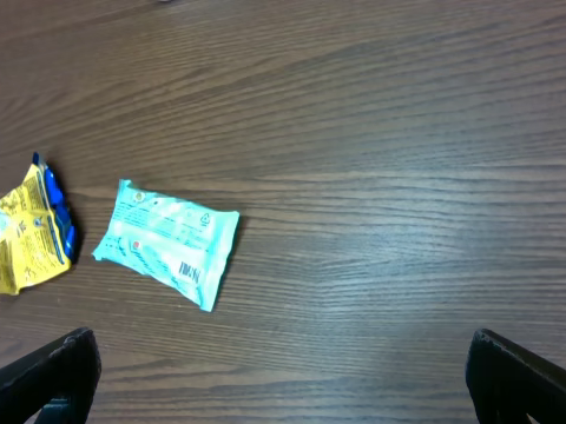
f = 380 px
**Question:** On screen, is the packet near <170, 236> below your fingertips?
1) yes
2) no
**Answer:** 2

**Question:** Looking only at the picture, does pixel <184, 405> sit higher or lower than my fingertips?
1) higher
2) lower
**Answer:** 2

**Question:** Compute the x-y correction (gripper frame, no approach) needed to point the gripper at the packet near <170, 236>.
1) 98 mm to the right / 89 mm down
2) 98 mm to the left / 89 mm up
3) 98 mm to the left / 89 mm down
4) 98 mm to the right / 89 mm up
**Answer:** 3

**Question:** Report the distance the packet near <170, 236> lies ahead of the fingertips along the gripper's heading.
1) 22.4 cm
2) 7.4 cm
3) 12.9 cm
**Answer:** 1

